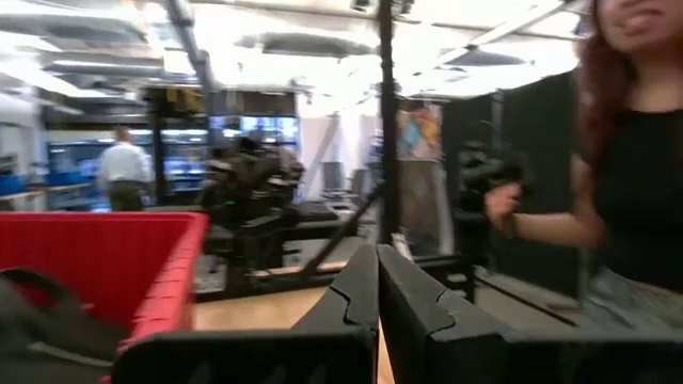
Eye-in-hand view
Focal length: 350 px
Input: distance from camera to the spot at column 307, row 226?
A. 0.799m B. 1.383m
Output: B
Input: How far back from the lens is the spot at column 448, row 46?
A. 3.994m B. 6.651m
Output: A
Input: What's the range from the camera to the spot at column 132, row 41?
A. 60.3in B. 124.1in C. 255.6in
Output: B
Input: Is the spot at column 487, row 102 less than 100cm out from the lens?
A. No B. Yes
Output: A
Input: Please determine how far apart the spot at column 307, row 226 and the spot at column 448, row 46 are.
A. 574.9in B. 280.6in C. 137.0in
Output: C
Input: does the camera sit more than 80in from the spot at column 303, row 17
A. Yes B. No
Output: A
